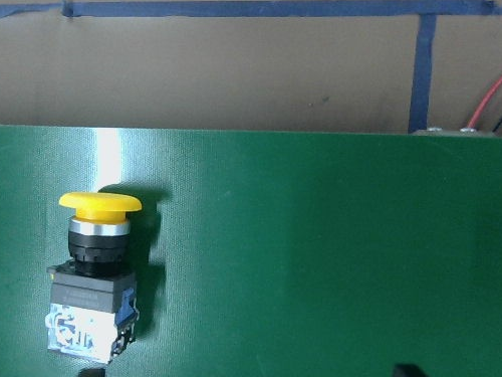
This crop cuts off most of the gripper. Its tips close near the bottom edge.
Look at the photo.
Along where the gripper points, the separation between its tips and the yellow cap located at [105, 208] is 2.9 inches.
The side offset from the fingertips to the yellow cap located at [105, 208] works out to 2.5 inches to the left.
